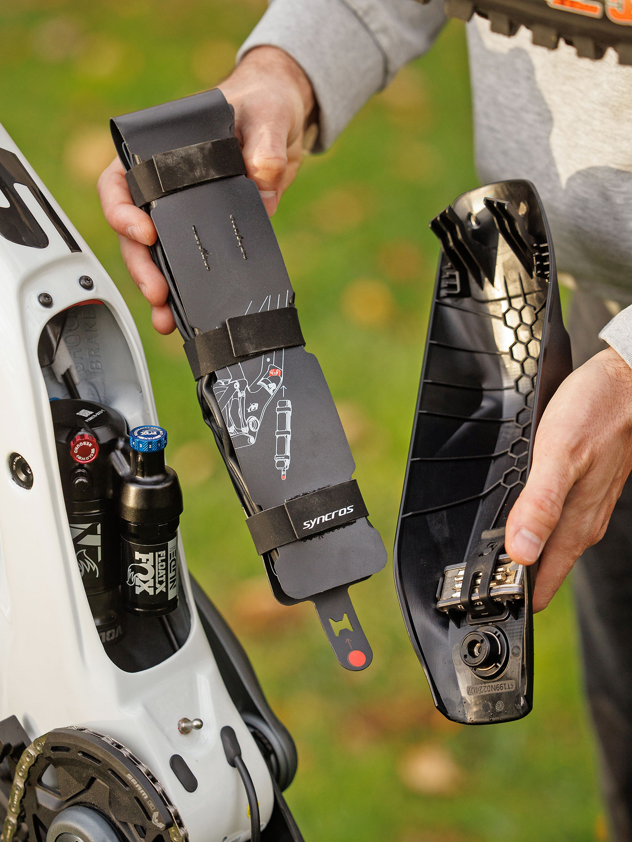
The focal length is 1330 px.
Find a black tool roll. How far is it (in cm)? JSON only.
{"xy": [254, 358], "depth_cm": 72.7}
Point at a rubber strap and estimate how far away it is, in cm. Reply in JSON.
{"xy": [243, 339], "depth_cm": 72.3}
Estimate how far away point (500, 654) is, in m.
0.686
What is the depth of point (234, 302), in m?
0.730
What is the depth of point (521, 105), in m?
0.835
